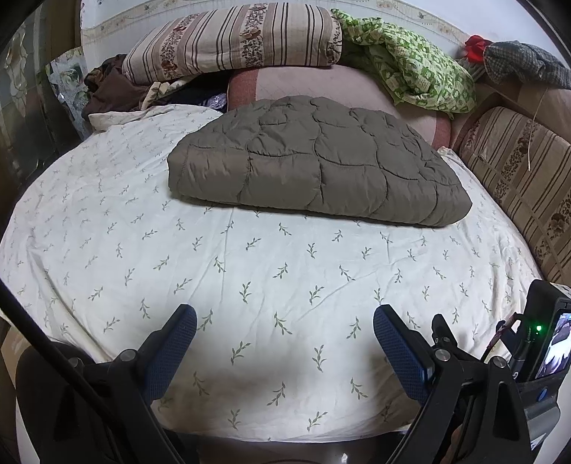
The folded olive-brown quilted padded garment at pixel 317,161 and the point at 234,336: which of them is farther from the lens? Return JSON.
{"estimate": "folded olive-brown quilted padded garment at pixel 317,161"}
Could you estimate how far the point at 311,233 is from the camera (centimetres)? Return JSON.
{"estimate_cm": 32.5}
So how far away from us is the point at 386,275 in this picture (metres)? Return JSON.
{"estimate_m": 0.279}
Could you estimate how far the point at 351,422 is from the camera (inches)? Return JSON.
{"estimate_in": 6.4}
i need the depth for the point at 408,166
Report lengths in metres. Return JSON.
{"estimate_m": 0.329}
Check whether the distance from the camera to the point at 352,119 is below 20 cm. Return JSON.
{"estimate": false}
